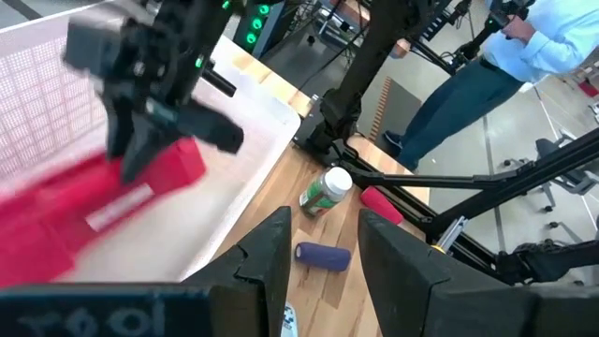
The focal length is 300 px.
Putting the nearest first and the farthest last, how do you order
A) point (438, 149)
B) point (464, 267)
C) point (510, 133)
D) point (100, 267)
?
point (464, 267) < point (100, 267) < point (438, 149) < point (510, 133)

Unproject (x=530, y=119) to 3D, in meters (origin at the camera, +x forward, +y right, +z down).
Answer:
(4.415, 3.364, -0.760)

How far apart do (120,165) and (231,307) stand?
304 mm

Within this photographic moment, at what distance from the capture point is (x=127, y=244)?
43.9 cm

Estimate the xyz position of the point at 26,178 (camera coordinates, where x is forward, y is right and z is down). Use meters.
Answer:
(0.420, -0.386, 0.010)

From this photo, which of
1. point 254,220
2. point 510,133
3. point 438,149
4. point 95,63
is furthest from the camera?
point 510,133

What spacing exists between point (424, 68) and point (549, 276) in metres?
3.462

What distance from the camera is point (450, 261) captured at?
0.221ft

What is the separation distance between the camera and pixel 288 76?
7.155ft

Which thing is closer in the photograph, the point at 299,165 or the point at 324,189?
the point at 324,189

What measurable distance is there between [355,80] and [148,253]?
455mm

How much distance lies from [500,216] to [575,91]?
4157 mm

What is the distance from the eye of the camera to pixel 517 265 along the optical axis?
0.769 metres

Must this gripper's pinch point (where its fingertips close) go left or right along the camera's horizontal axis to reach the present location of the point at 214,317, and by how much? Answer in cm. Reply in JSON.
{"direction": "left", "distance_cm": 2.2}

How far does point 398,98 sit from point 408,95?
0.797 feet

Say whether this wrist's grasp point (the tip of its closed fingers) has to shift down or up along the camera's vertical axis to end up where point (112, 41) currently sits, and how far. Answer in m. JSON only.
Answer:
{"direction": "up", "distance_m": 0.120}

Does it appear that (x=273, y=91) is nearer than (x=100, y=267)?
No

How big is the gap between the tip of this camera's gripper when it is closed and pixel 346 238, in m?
0.564

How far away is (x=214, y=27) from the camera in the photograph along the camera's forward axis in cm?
26.4

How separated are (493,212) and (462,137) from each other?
0.922 meters

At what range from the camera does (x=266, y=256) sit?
7.0 cm

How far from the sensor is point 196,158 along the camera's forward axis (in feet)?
1.238

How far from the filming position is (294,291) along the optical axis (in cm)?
53.0

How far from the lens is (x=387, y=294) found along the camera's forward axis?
3.09 inches

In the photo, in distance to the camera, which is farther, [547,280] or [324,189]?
[547,280]

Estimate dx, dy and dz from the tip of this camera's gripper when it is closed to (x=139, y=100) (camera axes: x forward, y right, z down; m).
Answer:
(0.151, -0.150, -0.080)

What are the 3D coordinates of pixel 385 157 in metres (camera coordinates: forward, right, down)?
(0.878, 0.241, -0.038)
